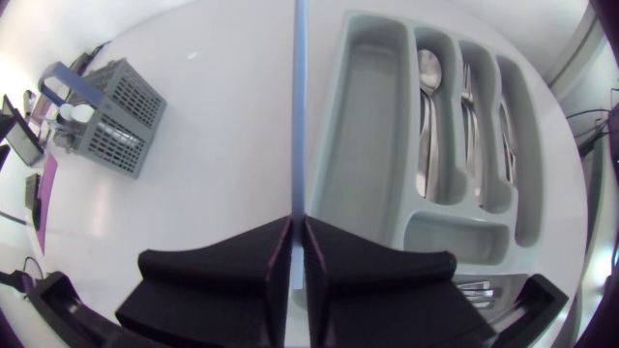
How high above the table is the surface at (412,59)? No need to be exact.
5 cm.

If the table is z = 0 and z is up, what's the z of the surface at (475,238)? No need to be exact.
2 cm.

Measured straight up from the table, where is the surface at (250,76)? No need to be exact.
0 cm.

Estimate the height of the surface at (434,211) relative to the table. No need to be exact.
4 cm.

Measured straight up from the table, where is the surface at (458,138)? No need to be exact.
2 cm.

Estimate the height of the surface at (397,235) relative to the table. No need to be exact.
4 cm.

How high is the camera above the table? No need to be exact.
22 cm.

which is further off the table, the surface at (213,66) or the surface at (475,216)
The surface at (475,216).

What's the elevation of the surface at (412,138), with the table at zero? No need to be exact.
5 cm.

